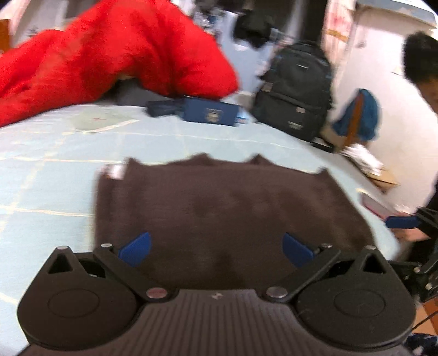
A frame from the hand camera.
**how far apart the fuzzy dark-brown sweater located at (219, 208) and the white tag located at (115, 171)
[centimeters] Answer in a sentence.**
The fuzzy dark-brown sweater located at (219, 208) and the white tag located at (115, 171) sit about 16.3 cm from each other.

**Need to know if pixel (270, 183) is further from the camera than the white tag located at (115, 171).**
yep

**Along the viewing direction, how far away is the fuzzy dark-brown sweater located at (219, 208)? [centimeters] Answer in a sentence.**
Seen from the camera, the fuzzy dark-brown sweater located at (219, 208) lies at a depth of 26.7 cm.

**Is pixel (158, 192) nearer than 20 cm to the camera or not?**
nope

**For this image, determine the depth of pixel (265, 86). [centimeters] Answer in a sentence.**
The z-distance from the camera to pixel (265, 86) is 76.4 cm.

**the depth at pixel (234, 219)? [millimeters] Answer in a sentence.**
Seen from the camera, pixel (234, 219) lies at a depth of 257 mm.

